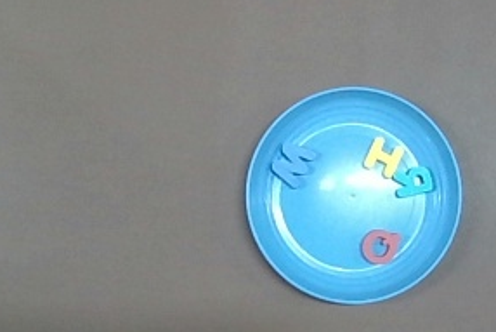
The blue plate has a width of 196 mm.
